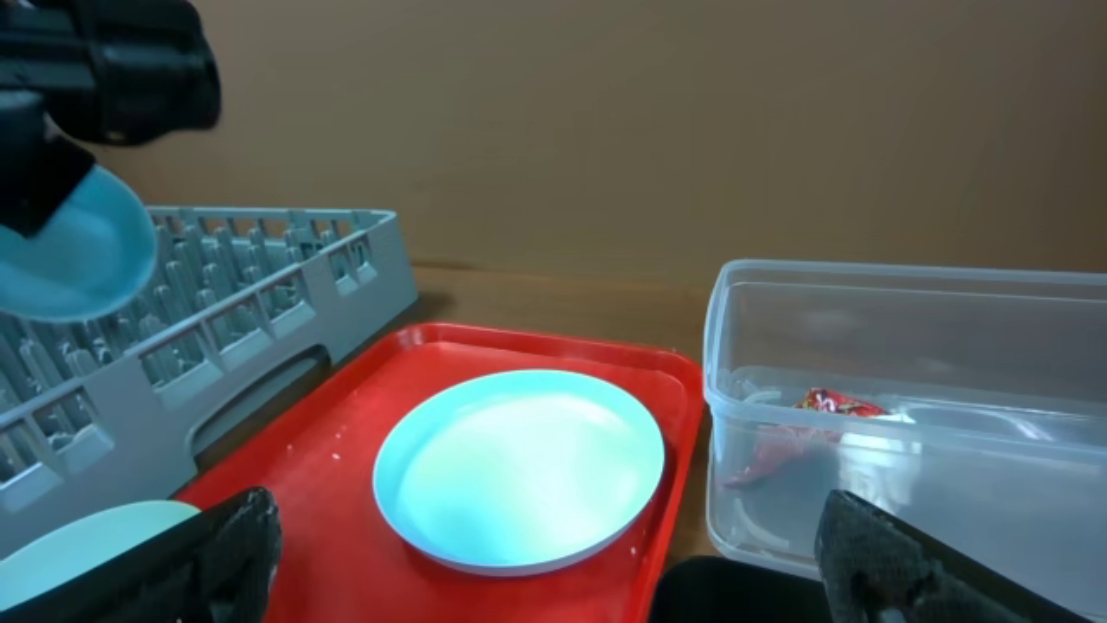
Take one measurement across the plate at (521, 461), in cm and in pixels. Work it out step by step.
True size ≈ 18.0 cm
Edges: (374, 473), (661, 473)
Size in pixels = 661 - 374 = 287 px
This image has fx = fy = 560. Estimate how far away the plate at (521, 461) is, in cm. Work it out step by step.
Distance from the camera = focal length × true size / size in pixels = 560 × 18.0 / 287 = 35.1 cm
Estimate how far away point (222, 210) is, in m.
0.677
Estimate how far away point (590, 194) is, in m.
0.618
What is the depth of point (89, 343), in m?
0.563
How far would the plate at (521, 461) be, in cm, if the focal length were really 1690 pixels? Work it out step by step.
Distance from the camera = focal length × true size / size in pixels = 1690 × 18.0 / 287 = 106.0 cm
